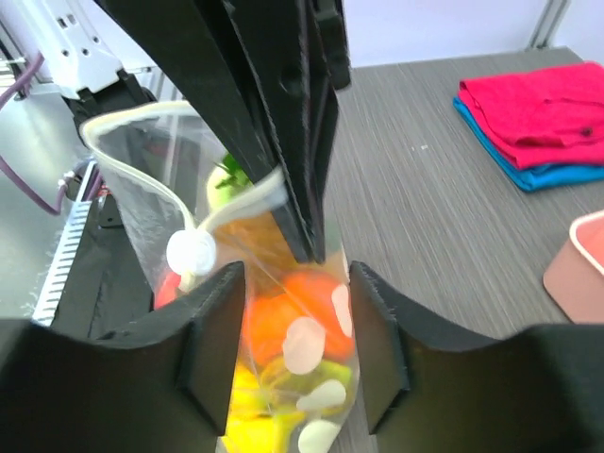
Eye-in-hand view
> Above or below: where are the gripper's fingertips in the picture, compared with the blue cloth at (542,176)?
below
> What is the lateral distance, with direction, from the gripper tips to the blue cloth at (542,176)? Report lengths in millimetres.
right by 306
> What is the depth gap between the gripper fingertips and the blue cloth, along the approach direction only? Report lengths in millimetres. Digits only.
267
